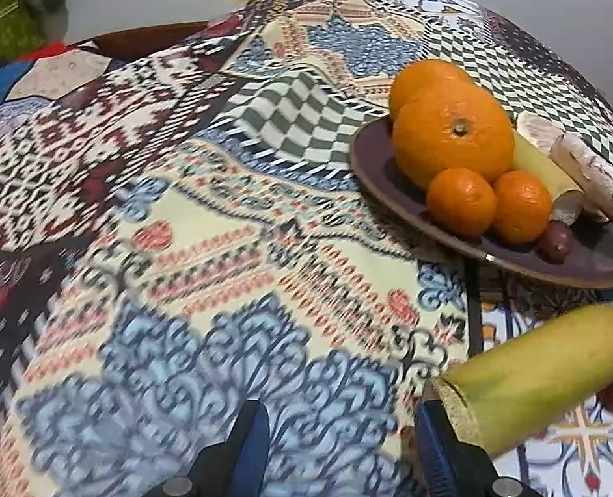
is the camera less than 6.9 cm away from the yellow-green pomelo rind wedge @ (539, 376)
no
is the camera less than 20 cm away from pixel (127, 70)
no
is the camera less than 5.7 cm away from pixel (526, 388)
no
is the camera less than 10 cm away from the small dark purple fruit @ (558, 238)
no
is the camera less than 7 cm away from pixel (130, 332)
no
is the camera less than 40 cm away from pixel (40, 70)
no
